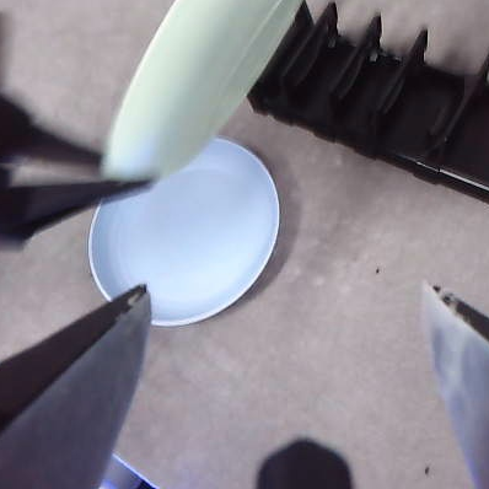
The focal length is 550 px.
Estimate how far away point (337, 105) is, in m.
0.559
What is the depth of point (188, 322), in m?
0.510
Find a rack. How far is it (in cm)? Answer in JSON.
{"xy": [472, 134], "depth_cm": 54.3}
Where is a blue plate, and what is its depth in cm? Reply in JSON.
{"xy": [191, 237], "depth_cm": 56.7}
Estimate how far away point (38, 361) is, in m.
0.090
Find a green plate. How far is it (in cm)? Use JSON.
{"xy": [220, 36], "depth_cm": 30.1}
